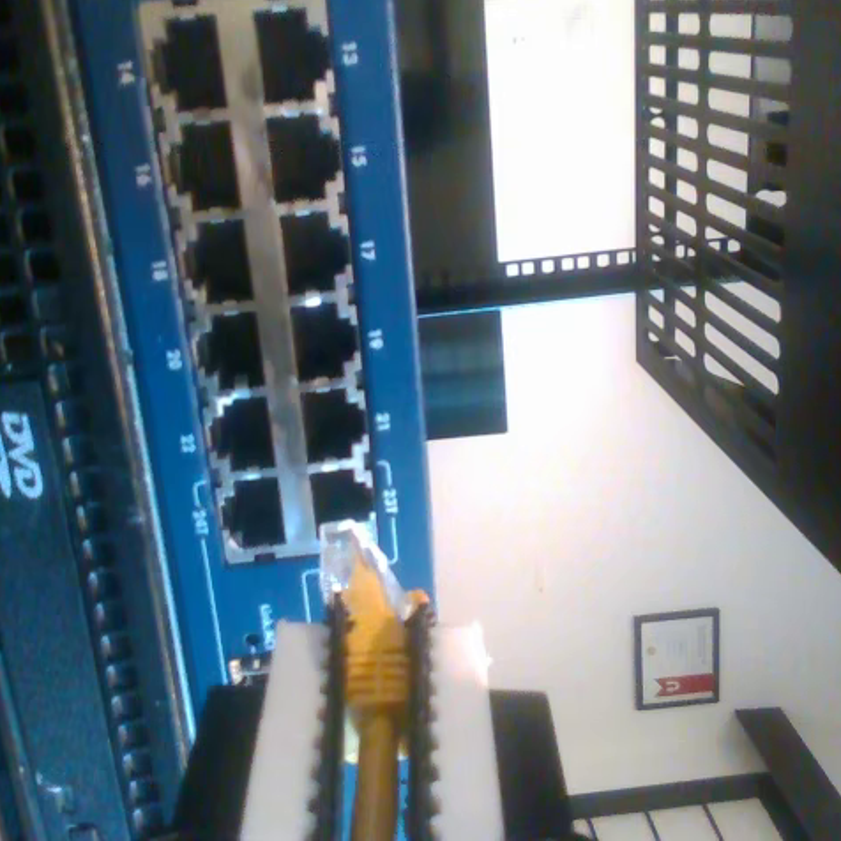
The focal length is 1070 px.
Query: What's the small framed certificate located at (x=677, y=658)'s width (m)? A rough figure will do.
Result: Roughly 0.30 metres.
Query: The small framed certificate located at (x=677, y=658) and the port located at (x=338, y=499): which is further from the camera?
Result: The small framed certificate.
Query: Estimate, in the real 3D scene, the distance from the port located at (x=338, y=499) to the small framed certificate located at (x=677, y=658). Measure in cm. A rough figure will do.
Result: Roughly 388 centimetres.
